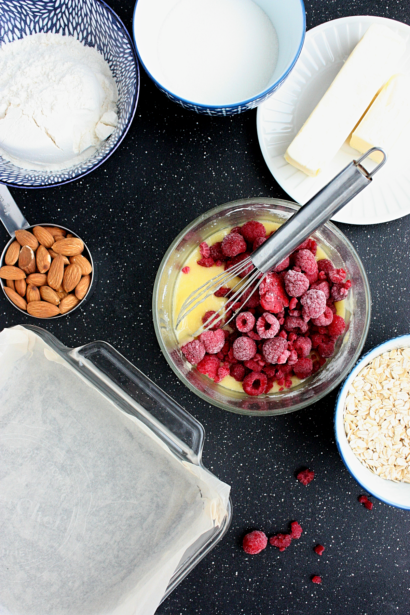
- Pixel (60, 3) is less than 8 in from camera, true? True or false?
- false
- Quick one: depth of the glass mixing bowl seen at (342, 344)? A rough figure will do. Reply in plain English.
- It's 18 in away.
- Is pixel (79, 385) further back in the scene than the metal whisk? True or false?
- true
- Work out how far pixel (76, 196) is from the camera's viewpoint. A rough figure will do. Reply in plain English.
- I'd say 19 in.
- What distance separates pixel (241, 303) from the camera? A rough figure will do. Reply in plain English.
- Looks like 17 in.
